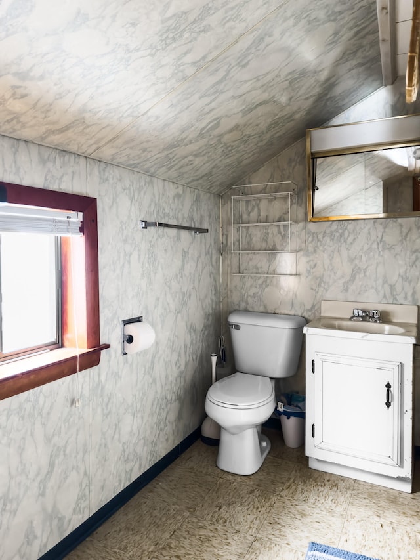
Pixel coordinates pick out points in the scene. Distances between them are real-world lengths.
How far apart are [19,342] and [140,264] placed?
2.51 feet

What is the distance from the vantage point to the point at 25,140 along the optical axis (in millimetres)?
1594

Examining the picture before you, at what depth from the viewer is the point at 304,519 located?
2055 millimetres

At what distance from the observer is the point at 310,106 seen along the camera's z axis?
2.48 meters

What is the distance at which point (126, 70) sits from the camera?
151cm

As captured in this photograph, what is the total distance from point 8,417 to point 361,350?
180 centimetres

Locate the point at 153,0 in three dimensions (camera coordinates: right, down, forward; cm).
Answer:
(-18, -89, 130)

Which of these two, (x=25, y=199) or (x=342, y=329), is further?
(x=342, y=329)

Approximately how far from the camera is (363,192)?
254 centimetres

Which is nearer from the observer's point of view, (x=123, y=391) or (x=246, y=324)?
(x=123, y=391)

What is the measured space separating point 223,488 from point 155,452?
45 centimetres

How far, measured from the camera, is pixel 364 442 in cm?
234

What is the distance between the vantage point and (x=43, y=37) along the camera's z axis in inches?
48.3

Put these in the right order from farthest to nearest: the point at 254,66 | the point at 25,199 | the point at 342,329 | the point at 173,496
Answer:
the point at 342,329 → the point at 173,496 → the point at 254,66 → the point at 25,199

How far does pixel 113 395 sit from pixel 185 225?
1.18 m

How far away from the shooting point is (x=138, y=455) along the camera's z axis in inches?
89.7

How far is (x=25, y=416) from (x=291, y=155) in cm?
237

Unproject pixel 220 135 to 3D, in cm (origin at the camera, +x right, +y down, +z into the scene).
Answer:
(6, -83, 233)

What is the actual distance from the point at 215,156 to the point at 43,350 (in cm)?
151

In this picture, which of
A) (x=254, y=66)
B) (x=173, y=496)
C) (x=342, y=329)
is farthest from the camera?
(x=342, y=329)

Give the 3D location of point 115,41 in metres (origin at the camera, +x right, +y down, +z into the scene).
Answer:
(-0.32, -0.80, 1.36)

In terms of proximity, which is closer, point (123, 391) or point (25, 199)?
point (25, 199)

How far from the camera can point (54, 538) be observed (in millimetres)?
1746
